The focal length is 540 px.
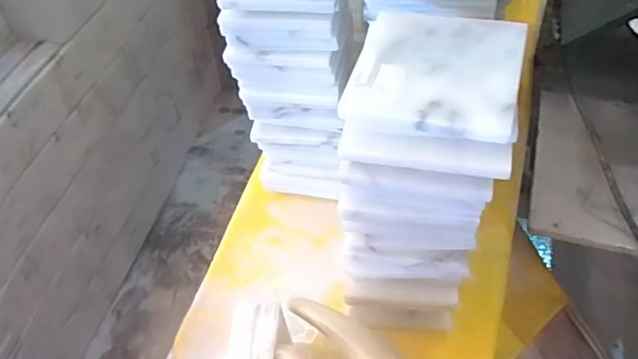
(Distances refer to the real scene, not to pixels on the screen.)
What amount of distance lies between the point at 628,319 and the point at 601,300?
71 millimetres

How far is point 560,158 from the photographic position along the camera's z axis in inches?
29.06

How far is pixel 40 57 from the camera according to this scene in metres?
0.94

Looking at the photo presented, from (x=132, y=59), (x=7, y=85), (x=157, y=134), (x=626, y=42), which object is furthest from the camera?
(x=157, y=134)

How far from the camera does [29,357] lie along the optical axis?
39.14 inches

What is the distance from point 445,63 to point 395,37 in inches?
1.65

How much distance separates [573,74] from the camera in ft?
2.53

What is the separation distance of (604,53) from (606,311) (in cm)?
90.5

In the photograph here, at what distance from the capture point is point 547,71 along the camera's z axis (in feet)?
2.53

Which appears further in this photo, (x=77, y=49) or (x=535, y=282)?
(x=77, y=49)

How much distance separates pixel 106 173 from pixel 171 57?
348 millimetres

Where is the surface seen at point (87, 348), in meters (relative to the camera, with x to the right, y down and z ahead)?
(-0.478, 0.346, 1.157)

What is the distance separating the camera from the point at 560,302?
708 mm

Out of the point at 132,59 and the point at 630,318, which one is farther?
the point at 630,318

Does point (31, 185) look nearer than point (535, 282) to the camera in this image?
No

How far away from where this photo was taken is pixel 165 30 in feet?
4.13

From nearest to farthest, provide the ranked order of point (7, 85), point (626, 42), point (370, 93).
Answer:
point (370, 93) → point (626, 42) → point (7, 85)

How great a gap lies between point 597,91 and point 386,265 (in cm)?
51.8

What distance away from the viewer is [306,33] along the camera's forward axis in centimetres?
45.9

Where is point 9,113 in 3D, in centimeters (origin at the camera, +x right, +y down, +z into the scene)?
(-49.9, -10.8, 86.5)

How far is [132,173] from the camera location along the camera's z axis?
121.3 centimetres

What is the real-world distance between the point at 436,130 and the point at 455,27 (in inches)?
3.61

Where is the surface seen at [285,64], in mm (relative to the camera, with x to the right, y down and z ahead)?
(-31, -107, 487)
